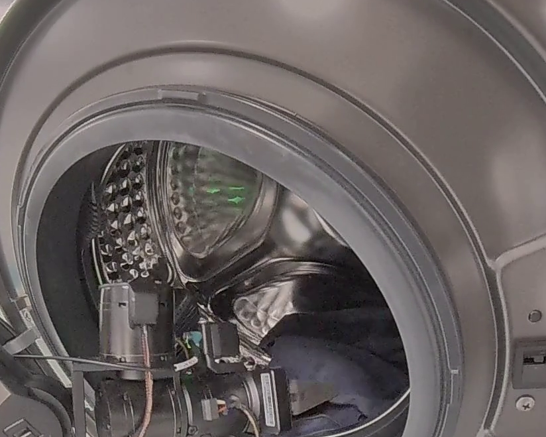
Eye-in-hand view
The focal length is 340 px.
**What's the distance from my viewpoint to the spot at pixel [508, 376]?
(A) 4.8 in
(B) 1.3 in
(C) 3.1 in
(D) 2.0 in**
A

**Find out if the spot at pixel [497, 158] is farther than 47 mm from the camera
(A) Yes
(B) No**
A

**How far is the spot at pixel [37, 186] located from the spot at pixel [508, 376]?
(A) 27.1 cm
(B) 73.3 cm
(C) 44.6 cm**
A

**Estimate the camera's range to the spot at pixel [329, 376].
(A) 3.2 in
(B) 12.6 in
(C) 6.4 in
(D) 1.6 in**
B

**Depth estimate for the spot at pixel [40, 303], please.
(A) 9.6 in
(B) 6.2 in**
A

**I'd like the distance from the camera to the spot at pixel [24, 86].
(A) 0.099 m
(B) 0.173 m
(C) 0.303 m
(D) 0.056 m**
B

